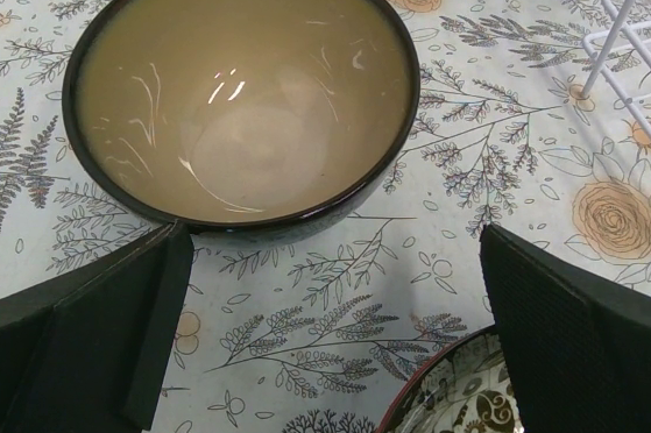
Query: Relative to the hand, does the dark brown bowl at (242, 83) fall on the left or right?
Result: left
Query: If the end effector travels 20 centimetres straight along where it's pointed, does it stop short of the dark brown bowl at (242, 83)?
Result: no
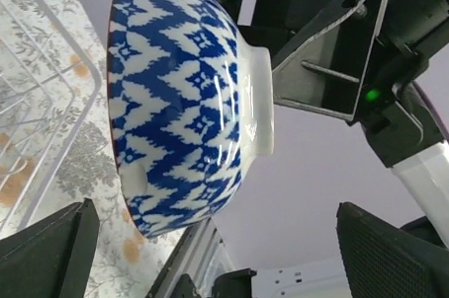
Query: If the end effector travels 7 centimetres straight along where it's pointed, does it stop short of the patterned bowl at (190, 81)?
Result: no
